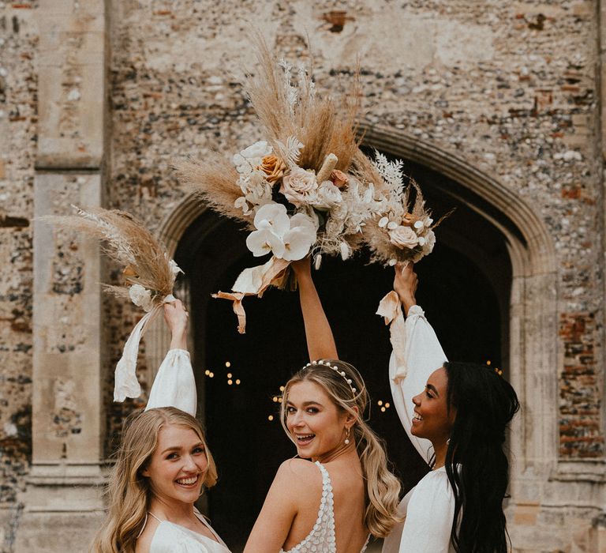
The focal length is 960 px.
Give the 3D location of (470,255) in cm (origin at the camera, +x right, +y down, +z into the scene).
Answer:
(180, -22, 1030)

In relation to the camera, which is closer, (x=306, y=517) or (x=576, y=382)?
(x=306, y=517)

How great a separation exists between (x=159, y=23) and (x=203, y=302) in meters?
3.11

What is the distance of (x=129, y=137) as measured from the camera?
27.0ft

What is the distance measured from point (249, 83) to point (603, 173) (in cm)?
510

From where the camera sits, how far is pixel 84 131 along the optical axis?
7.97 metres

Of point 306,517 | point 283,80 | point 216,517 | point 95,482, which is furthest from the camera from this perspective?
point 216,517

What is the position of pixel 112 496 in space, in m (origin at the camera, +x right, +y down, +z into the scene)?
(-0.58, 0.66, 2.90)

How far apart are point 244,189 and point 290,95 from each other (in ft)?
1.23

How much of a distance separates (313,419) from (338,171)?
36.1 inches

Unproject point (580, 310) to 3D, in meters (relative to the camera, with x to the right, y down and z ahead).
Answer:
(2.29, 0.28, 7.93)

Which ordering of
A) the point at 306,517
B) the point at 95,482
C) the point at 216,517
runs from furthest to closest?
the point at 216,517, the point at 95,482, the point at 306,517

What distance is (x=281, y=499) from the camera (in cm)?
258

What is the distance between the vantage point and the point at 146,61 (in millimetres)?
8250

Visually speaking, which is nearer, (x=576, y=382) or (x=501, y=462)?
(x=501, y=462)

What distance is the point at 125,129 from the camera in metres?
8.23

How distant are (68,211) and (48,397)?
1.52 m

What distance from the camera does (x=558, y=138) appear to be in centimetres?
810

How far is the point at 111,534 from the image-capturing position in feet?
9.08

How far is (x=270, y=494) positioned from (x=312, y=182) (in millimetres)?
1046

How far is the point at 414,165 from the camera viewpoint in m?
8.36

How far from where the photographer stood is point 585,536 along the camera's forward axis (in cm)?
753

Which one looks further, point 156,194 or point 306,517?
point 156,194
